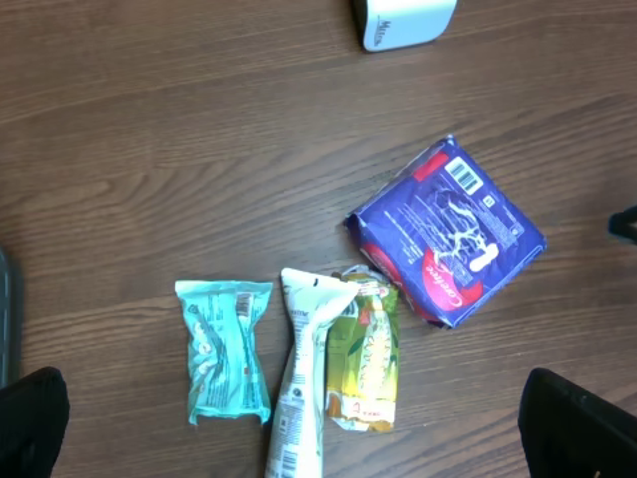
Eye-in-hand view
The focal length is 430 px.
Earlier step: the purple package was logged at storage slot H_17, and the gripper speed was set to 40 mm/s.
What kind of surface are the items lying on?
They are lying on a dark brown surface with a wood grain.
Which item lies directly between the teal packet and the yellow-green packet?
The white tube
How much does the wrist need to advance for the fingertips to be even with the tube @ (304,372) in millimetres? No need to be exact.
193
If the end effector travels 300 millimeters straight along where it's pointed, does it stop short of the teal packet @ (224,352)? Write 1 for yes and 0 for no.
0
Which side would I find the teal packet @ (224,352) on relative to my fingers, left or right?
left
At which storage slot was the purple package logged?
Slot H_17
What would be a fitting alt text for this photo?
Several colourful packaged items and a white tube lie on a brown wood-grain surface between dark gripper fingers.
